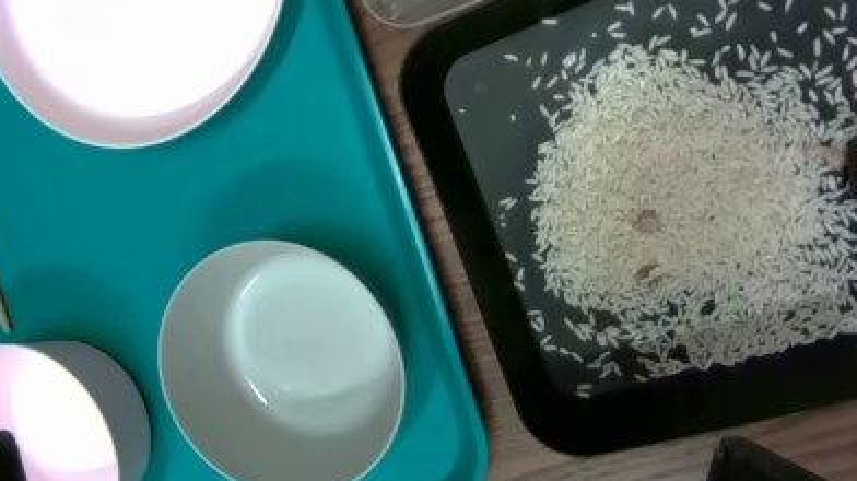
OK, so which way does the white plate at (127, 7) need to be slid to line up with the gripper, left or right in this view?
Right.
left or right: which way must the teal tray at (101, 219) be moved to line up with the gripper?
Right.
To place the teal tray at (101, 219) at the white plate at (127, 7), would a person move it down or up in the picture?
Up.
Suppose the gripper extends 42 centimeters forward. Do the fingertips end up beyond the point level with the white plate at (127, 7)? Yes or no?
Yes.
